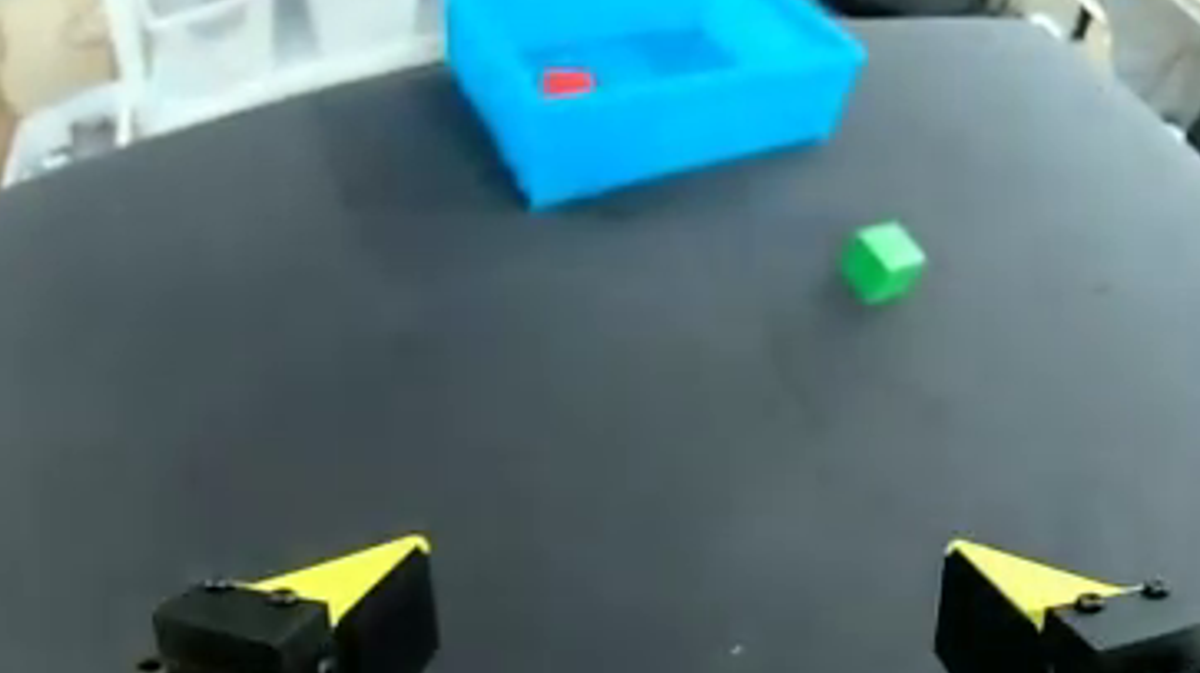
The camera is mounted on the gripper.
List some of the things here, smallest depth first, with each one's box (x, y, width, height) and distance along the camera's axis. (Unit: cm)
green cube: [842, 222, 83, 83], 36.2 cm
white metal shelf: [139, 33, 305, 100], 130.2 cm

